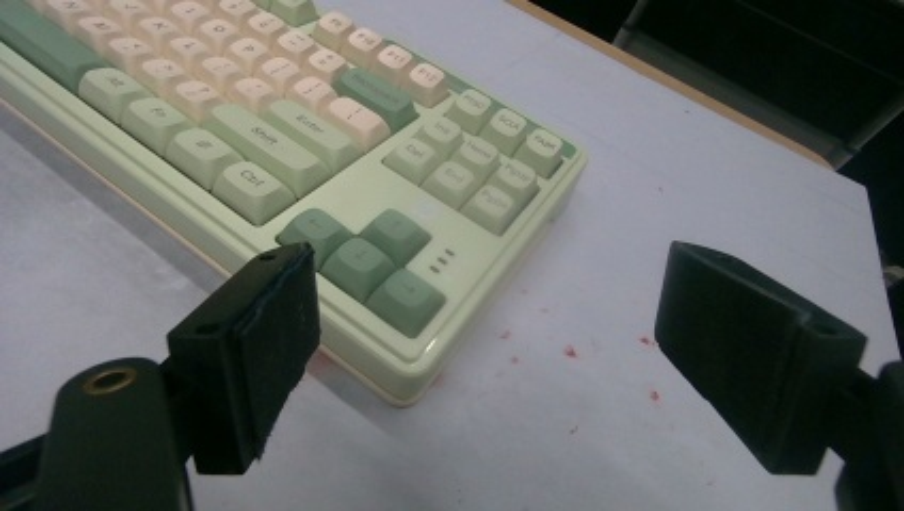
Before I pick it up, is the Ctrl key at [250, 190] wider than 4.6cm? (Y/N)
N
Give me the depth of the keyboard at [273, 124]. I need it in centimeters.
Estimated at 18.3cm.
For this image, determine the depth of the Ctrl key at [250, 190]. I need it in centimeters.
I'd estimate 15.5cm.
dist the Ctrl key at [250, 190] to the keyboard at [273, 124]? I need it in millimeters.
Just about 42mm.
